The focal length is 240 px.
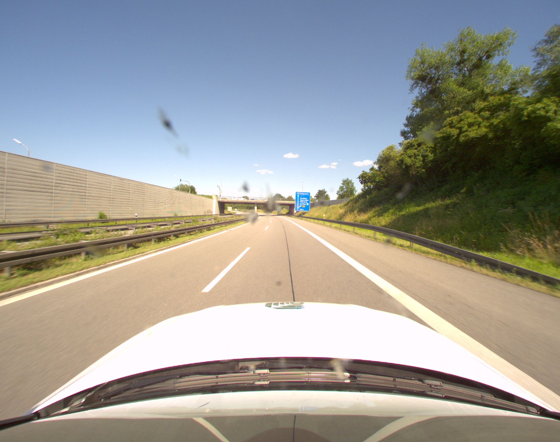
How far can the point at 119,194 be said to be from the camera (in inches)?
1306

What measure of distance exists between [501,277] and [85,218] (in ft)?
115

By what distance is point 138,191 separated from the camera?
3771cm

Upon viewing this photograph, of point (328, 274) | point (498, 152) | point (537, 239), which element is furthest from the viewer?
point (498, 152)

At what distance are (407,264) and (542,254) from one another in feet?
16.3

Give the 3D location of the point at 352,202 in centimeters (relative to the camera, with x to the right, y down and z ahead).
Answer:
(1183, -303, 3886)

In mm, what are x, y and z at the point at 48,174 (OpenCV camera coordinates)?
(-22098, -4410, 22787)

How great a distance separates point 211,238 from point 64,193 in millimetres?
20554

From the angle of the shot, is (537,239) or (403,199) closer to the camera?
(537,239)

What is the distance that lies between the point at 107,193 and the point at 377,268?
35.1 m

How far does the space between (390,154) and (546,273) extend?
73.8ft

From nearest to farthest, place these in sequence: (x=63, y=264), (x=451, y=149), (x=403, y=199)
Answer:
(x=63, y=264) → (x=451, y=149) → (x=403, y=199)

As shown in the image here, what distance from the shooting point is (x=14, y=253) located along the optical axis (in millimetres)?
5443

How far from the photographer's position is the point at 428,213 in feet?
52.6

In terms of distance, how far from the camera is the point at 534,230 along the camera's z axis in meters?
9.00

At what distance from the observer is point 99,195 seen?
2944cm

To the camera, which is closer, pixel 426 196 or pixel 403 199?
pixel 426 196

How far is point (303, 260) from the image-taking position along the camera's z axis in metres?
7.69

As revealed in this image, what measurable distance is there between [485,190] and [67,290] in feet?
65.5

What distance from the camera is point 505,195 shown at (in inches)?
482

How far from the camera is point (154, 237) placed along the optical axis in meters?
11.0

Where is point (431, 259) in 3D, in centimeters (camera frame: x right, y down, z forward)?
(460, 117, 731)

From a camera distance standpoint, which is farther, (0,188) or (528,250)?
(0,188)
